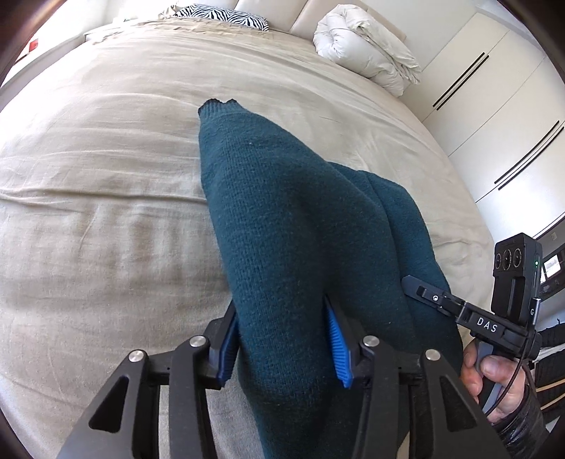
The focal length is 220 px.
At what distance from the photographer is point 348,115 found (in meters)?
0.393

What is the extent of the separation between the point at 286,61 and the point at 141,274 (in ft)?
2.216

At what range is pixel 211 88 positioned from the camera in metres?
0.235

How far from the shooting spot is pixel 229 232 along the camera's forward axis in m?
0.101

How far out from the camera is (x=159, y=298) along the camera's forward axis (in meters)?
0.109

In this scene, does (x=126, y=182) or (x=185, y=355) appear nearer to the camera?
(x=185, y=355)

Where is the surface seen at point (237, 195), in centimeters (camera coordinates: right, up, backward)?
(-2.2, 2.4, -10.4)

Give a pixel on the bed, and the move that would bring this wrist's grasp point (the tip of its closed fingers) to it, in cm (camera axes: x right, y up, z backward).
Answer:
(105, 211), offset (-12.1, 5.7, 1.9)

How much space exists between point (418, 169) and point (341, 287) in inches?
19.65

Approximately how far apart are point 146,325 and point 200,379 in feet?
0.202

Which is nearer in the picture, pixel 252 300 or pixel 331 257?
pixel 252 300

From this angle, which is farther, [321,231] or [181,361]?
[321,231]

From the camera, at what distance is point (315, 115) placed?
0.314 metres

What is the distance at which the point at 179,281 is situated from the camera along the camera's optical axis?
118mm

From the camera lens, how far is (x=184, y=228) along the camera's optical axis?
0.134 meters

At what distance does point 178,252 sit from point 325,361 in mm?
105

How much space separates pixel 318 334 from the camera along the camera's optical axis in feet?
0.301

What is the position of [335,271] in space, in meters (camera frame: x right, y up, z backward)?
(0.031, -0.015, -0.121)
